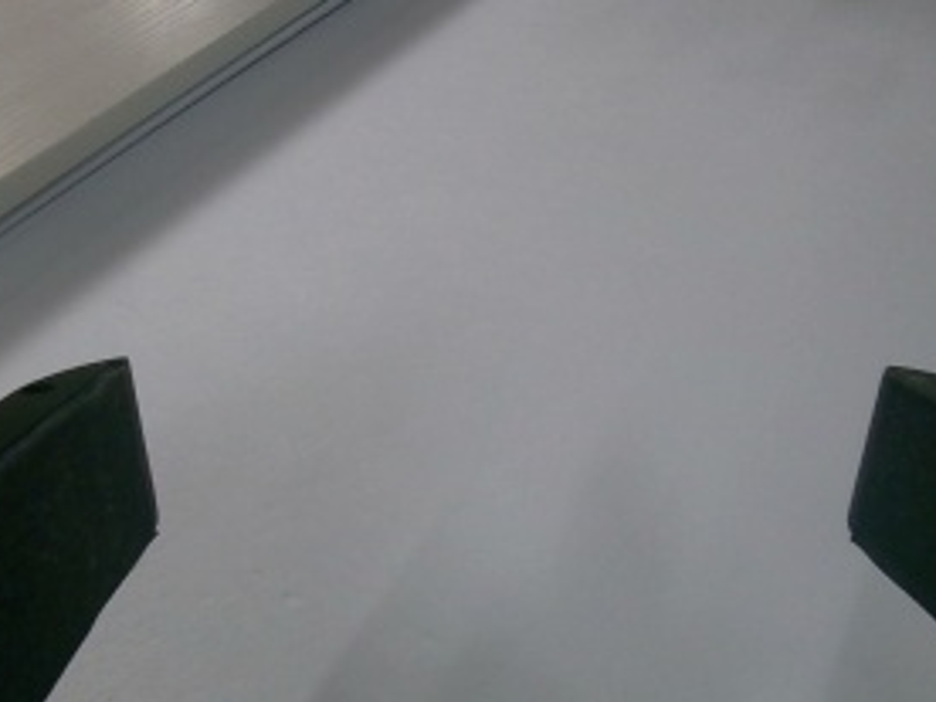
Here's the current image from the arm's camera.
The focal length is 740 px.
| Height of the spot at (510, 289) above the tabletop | 0 mm |
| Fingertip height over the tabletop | 48 mm |
